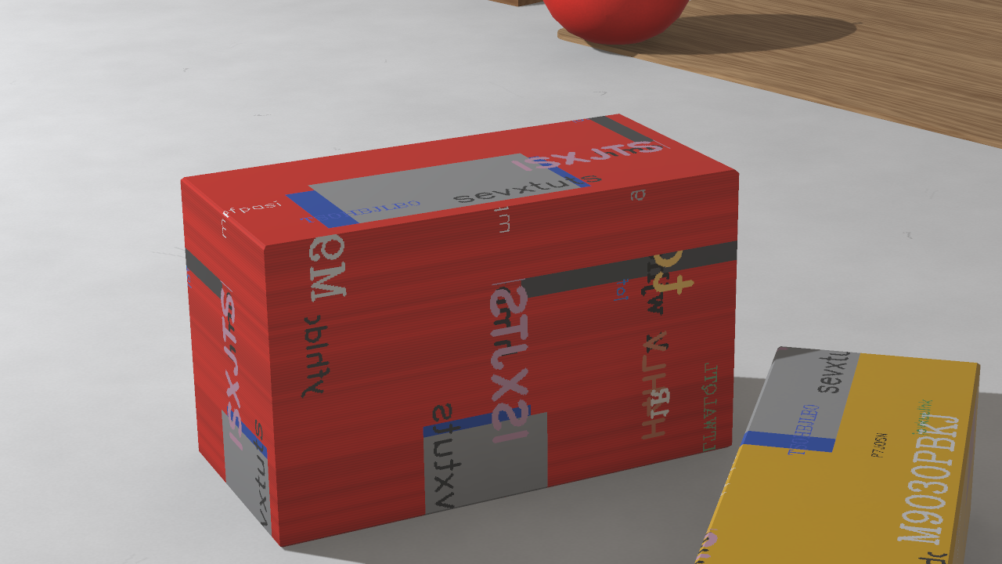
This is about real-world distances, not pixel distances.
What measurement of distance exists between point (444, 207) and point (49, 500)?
12.4 cm

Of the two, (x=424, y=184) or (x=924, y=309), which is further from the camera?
(x=924, y=309)

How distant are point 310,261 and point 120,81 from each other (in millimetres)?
457

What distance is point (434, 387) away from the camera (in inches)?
19.52

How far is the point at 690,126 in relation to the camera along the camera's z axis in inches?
32.49

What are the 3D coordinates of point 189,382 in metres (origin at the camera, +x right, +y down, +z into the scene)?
(-0.087, 0.028, 0.587)

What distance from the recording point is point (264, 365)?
478 millimetres

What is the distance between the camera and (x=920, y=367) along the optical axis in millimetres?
487

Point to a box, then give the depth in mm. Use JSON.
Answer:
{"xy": [459, 319], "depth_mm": 493}

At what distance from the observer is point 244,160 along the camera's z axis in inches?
31.07

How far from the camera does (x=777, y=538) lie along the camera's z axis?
16.01 inches

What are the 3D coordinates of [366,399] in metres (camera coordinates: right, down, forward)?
(-0.031, 0.027, 0.489)

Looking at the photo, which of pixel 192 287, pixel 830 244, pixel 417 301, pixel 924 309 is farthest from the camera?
pixel 830 244

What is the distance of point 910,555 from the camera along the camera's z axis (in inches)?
15.72

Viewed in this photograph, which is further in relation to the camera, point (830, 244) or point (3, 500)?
point (830, 244)

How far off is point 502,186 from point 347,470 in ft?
0.254

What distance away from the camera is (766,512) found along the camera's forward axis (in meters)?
0.417

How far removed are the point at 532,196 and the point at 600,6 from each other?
1.402 ft
